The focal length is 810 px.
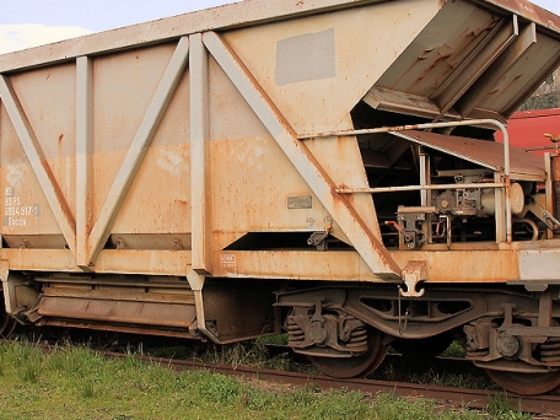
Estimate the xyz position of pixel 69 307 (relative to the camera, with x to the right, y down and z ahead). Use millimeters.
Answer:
(-2543, 1173, 9933)

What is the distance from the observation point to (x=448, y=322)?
23.6ft

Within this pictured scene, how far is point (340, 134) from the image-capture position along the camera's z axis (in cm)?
712

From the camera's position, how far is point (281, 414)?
22.1 feet

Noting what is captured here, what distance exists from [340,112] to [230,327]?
9.00ft

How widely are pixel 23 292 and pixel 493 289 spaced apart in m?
6.25

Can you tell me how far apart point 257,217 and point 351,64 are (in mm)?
1778

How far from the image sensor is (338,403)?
681 cm

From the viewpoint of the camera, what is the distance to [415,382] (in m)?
7.76

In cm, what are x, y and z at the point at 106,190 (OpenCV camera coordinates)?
(-197, -22, 924)

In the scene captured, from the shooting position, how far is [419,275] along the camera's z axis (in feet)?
22.3

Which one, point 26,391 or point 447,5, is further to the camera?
point 26,391

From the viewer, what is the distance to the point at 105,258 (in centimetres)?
919

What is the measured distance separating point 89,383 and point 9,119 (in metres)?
4.13

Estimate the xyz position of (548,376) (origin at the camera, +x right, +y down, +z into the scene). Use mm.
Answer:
(2233, 1380, 6852)

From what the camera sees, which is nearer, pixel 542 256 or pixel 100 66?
pixel 542 256

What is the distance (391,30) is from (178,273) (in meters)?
3.35

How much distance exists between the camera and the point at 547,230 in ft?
24.2

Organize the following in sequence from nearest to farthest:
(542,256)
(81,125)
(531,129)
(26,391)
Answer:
1. (542,256)
2. (26,391)
3. (81,125)
4. (531,129)

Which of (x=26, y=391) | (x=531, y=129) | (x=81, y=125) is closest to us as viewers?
(x=26, y=391)

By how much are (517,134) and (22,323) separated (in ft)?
33.4

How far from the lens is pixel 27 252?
33.0ft
